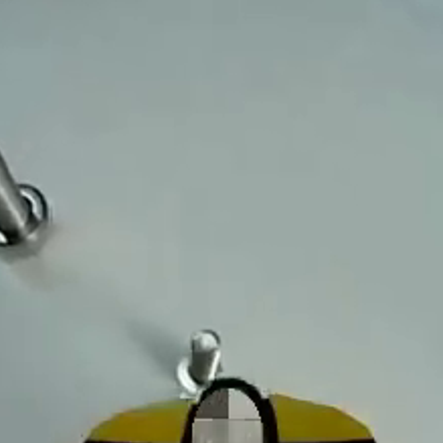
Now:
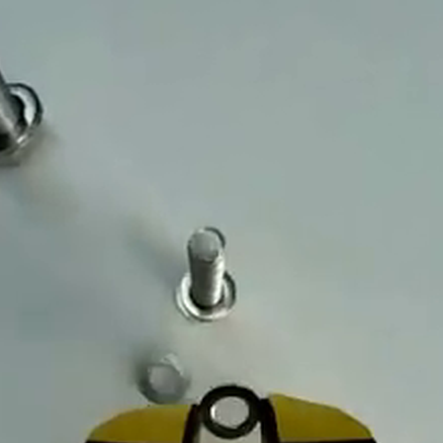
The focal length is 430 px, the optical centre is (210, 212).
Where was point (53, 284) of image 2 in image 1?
[71, 359]
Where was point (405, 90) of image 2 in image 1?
[357, 167]
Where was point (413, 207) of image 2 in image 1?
[370, 269]
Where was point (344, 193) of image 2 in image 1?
[310, 264]
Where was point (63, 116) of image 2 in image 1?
[64, 212]
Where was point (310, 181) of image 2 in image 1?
[281, 257]
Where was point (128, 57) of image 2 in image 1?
[116, 156]
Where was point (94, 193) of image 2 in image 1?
[99, 280]
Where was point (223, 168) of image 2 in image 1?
[207, 253]
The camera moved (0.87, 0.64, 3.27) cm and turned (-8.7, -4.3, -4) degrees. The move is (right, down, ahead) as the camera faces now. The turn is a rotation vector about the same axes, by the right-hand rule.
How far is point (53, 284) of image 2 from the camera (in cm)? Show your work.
In image 1: (71, 359)
Lens distortion: too large to triangulate
Depth ≈ 15.5 cm
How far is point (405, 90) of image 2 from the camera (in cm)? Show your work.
In image 1: (357, 167)
Lens distortion: too large to triangulate
Depth ≈ 19.6 cm
